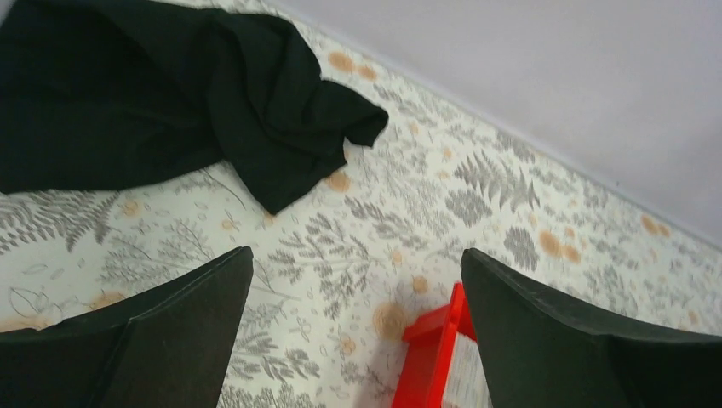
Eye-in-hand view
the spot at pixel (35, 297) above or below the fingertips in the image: below
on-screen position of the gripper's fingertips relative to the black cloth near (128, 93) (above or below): below
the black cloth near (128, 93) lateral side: left
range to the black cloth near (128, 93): 0.30 m
